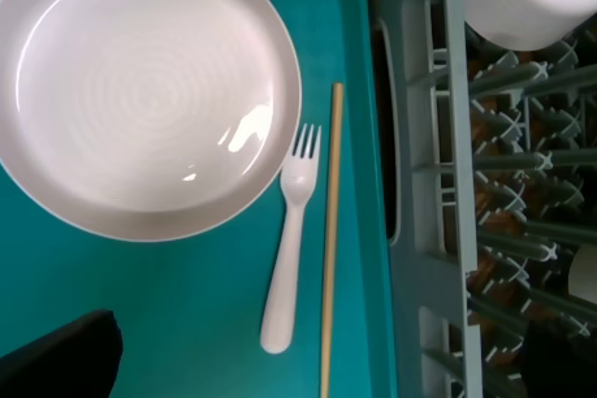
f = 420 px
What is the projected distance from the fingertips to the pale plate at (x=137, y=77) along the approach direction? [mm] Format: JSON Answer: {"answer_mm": 201}
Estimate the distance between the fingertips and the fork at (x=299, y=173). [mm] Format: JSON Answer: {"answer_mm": 202}
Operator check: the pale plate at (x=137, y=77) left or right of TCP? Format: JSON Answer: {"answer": "left"}
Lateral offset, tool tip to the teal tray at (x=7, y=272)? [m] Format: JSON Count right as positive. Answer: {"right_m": -0.195}
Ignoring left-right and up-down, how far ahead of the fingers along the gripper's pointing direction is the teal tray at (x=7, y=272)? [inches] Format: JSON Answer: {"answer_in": 5.4}
